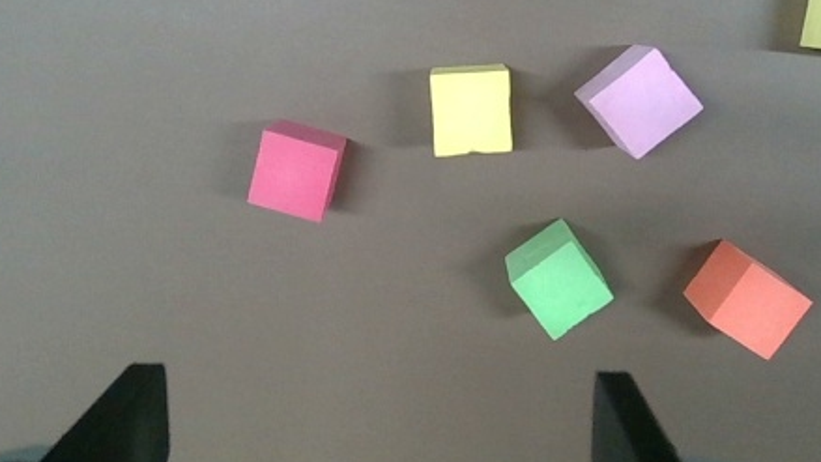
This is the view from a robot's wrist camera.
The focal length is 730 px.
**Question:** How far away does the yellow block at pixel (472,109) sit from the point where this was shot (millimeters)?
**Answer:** 545

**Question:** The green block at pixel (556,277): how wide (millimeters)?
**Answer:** 61

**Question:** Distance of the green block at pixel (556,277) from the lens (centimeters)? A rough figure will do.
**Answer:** 57

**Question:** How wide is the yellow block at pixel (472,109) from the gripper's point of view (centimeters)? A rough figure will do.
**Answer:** 6

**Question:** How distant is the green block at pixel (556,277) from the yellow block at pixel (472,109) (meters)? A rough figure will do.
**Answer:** 0.15

